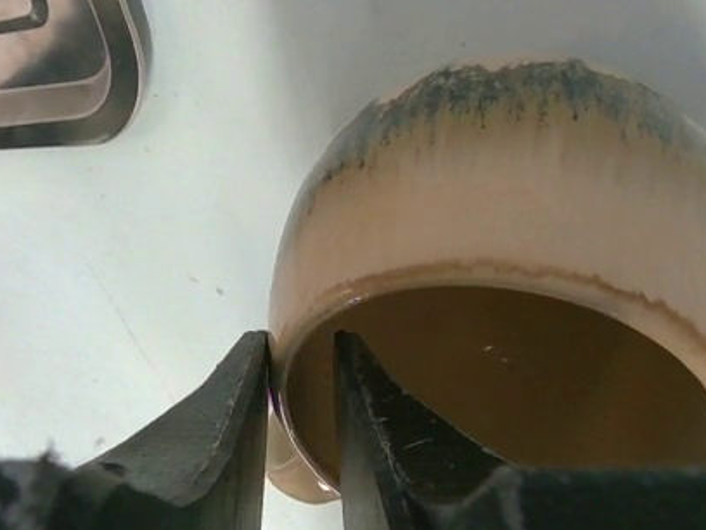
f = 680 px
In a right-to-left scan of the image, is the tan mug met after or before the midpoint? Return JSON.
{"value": "before"}

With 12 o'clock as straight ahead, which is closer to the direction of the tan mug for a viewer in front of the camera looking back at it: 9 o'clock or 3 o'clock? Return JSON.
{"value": "9 o'clock"}

